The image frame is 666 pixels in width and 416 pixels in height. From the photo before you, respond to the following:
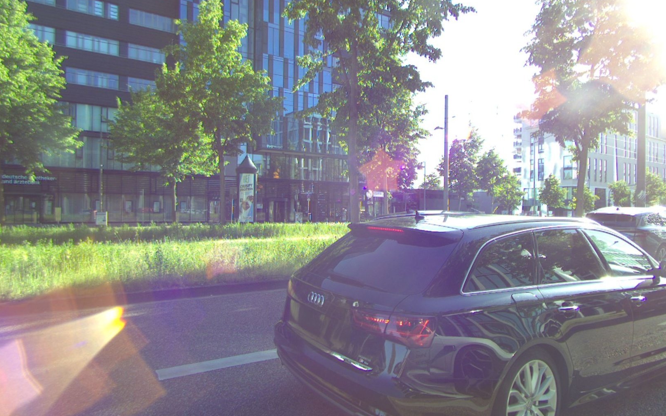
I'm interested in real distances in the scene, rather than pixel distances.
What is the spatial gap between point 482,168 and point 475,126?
1768 cm

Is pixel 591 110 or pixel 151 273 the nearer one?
pixel 151 273

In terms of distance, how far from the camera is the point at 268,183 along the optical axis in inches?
1857

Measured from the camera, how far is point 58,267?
689cm

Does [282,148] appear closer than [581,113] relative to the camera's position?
No

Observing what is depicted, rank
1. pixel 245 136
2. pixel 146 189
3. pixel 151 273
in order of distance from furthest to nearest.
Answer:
1. pixel 146 189
2. pixel 245 136
3. pixel 151 273

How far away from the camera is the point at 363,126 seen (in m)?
22.4

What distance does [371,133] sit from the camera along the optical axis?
22.0 metres

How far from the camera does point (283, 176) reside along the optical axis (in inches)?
1908

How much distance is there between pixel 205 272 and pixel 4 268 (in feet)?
10.0

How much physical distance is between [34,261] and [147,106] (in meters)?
23.5

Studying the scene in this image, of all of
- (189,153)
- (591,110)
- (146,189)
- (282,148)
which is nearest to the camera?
(591,110)

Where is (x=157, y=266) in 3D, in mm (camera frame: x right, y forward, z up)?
(-2943, 6720, -937)

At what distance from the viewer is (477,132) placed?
148 feet

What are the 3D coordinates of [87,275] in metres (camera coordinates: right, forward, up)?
(-4.00, 6.49, -1.05)

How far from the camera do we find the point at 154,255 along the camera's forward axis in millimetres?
6753

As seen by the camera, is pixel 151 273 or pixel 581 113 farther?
pixel 581 113

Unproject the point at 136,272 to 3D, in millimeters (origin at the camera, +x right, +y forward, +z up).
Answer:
(-3213, 6540, -1010)

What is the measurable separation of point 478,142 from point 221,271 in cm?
4145

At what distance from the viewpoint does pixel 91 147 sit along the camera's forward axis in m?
38.0

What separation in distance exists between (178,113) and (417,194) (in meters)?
30.5

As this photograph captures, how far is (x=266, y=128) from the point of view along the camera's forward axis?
836 inches

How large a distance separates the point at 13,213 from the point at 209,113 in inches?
1348
